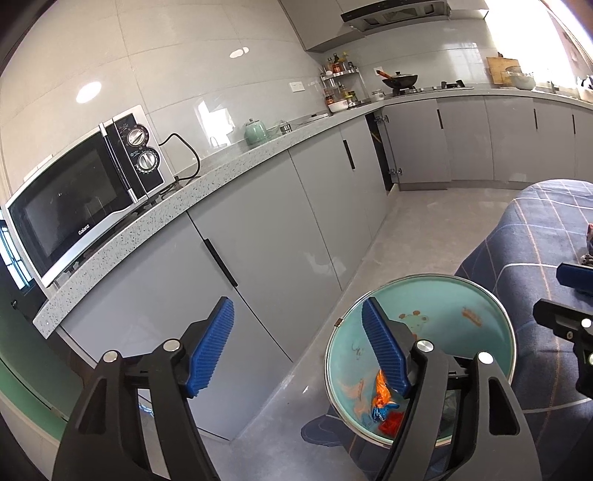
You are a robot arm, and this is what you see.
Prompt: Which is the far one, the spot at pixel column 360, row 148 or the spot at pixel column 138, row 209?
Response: spot at pixel column 360, row 148

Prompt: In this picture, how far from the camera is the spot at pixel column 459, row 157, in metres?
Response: 1.304

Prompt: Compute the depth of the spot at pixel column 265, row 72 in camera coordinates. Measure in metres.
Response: 1.284

